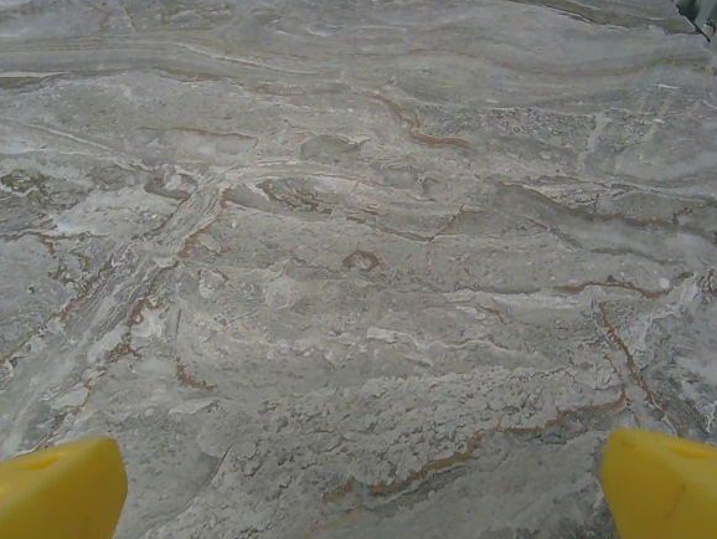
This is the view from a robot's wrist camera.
Pixel (341, 60) sits deeper in the scene than pixel (304, 199), by 2.8in.
Of pixel (299, 291) and pixel (397, 396), the camera is closer to pixel (397, 396).
Pixel (230, 301) appears at a camera distance of 7.5in.
